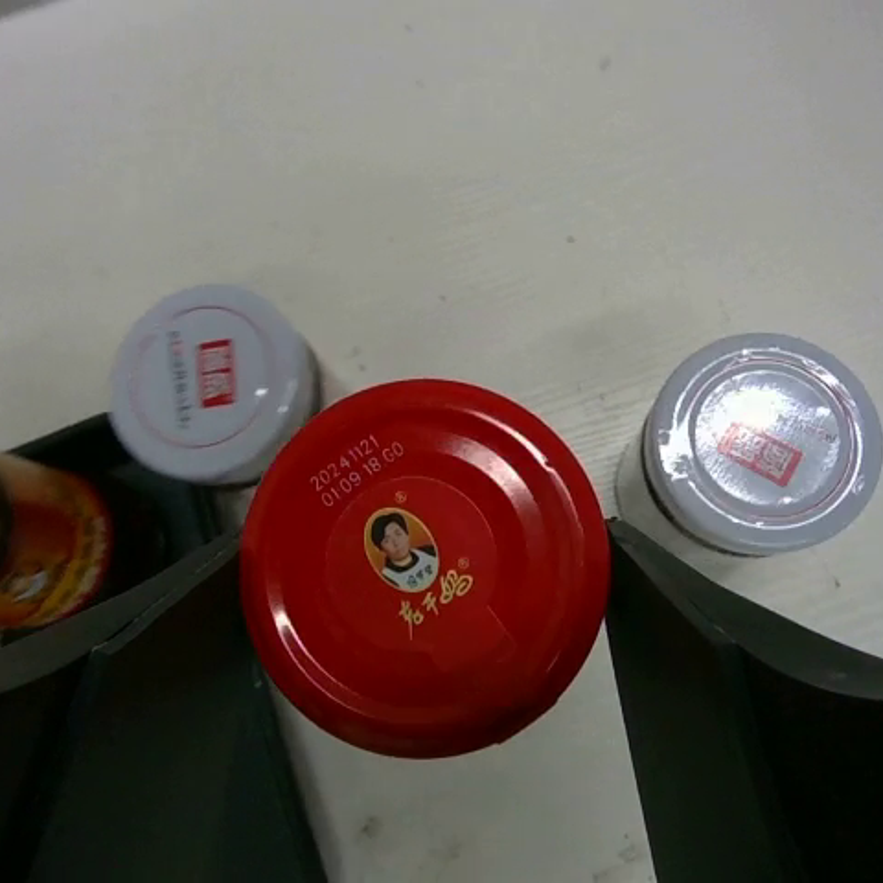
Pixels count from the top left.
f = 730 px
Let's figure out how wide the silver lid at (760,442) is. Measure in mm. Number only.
63
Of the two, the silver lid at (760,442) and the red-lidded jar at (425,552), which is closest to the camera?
red-lidded jar
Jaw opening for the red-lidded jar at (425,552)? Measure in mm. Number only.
62
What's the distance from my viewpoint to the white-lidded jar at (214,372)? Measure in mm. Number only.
219
